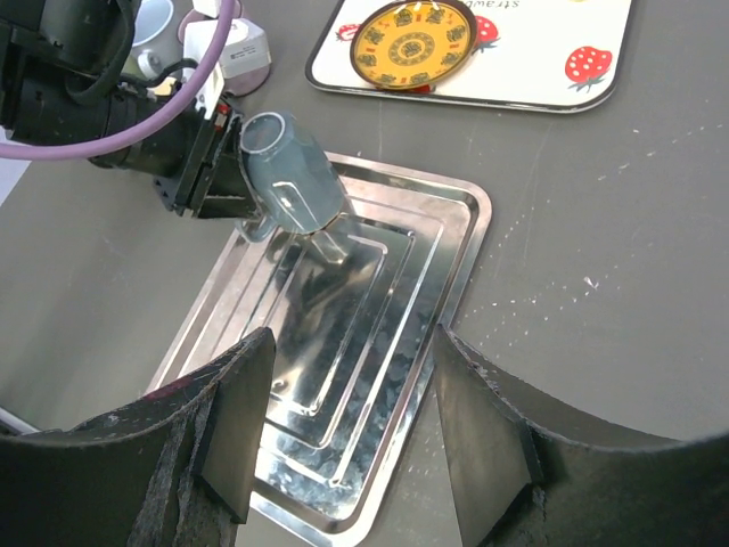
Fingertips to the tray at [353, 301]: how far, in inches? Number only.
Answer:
11.3
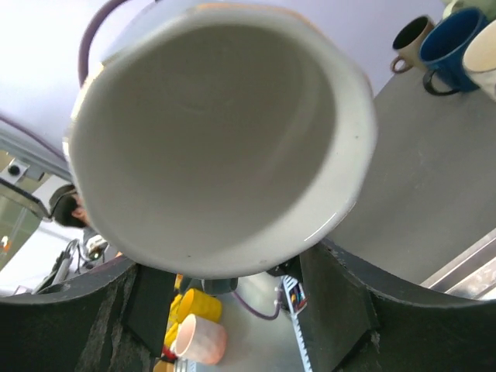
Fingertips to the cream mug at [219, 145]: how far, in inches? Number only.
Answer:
2.0
